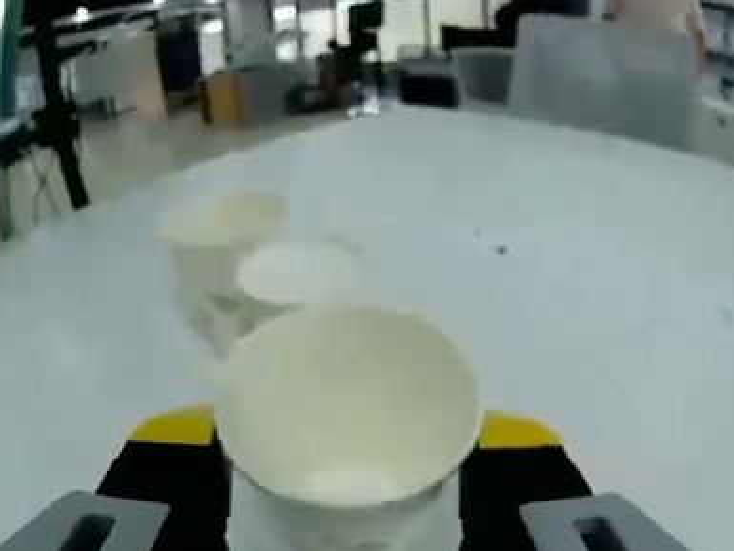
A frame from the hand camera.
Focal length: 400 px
Prompt: Judging from the image, how far is the white table located at <664, 302> from the spot at <210, 46>?
Response: 580.8 cm

Prompt: does the spot at <174, 294> sit closer to the lens than the white paper cup located at <349, 428> does
Yes or no?
Response: no

Prompt: Find the depth of the spot at <544, 79>.
Response: 76.1 cm

Prompt: Can you estimate how far the white paper cup located at <349, 428> is from the spot at <380, 426>?
Response: 0.8 cm

Prompt: Please report the distance between the lens and the white table located at <664, 302>.
Response: 24.2 cm

Prompt: Compare the depth of the spot at <679, 159> and the spot at <294, 50>; which is closer to the camera?
Response: the spot at <679, 159>

